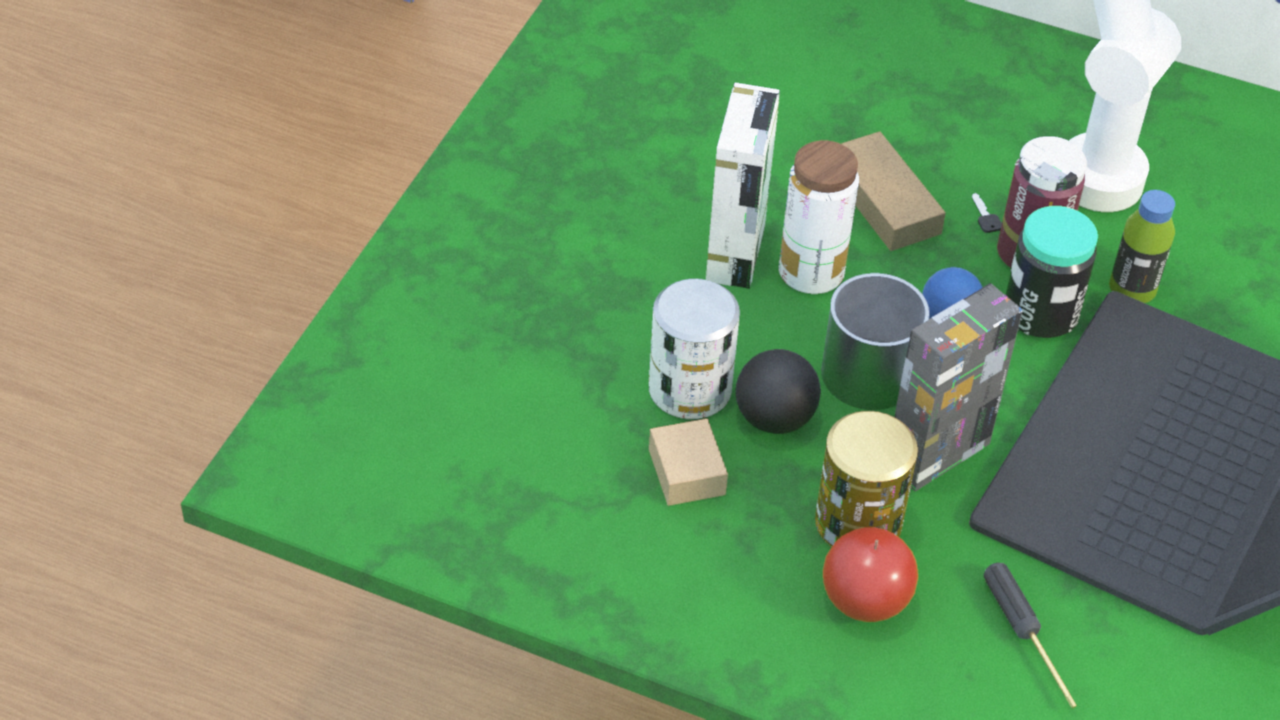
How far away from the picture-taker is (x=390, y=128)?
3.269 m

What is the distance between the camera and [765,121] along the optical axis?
6.423 ft

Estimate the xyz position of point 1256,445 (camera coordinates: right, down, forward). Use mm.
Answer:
(543, 75, 1938)

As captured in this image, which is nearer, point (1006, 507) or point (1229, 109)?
point (1006, 507)

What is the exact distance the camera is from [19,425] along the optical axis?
2.867 metres

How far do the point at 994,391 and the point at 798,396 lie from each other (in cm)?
16.7

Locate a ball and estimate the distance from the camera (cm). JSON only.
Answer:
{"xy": [778, 391], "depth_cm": 188.8}

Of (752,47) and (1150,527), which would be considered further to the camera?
(752,47)

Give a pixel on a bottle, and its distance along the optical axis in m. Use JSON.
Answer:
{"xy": [1144, 248], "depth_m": 2.009}

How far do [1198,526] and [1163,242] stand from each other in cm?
28.1

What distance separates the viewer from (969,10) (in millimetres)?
2340

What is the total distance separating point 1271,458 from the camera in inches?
75.88

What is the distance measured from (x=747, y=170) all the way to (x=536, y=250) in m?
0.244

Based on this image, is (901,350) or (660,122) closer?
(901,350)

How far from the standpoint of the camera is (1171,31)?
2035 mm

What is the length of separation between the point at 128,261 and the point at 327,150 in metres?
0.347

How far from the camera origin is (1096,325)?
202.6 cm

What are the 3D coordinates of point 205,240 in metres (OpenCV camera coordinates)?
(-0.612, -0.168, 3.101)

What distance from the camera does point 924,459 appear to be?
1.874m
